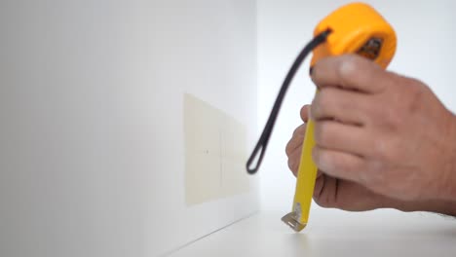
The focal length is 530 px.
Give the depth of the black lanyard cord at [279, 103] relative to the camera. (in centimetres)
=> 41.8 centimetres
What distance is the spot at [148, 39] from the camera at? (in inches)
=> 23.1 inches
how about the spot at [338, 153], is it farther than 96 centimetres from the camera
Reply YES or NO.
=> NO
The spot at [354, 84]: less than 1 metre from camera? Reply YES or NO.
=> YES
